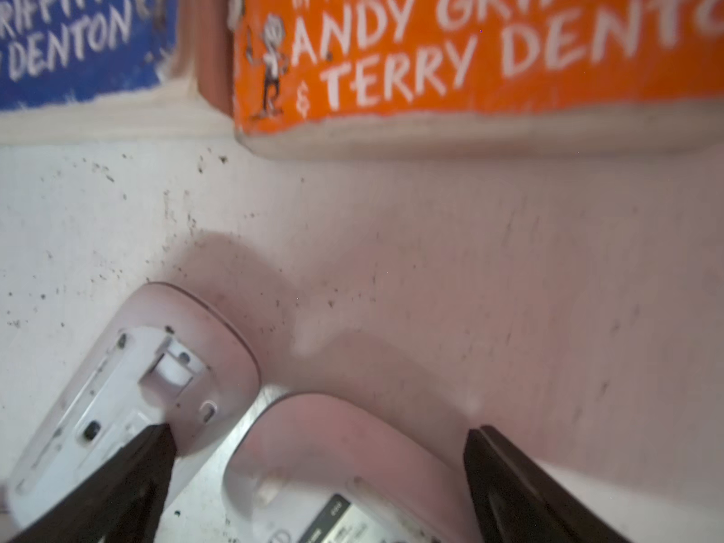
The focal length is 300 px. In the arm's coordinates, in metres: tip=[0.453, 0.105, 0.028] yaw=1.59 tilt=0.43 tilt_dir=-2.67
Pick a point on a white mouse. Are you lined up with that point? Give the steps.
White mouse: at (352, 453)
Spot straight below the gripper: (327, 444)
Offset right in the image ≈ 0.009 m
Offset up in the image ≈ 0.002 m
Image right, in the arm's axes = (cos(yaw), sin(yaw)) = (cos(1.59), sin(1.59)) = (-0.019, 1.000)
Image up, in the arm's axes = (-sin(yaw), cos(yaw)) = (-1.000, -0.019)
Move = offset right × image right + offset up × image up = 0.009 × (-0.019, 1.000) + 0.002 × (-1.000, -0.019) = (-0.002, 0.009) m
Target = tip + move = (0.453, 0.105) + (-0.002, 0.009) = (0.451, 0.114) m
Distance to move = √((-0.002)² + 0.009²) = 0.009 m
Lined up (within 0.02 m)? 0.009 < 0.02, so yes
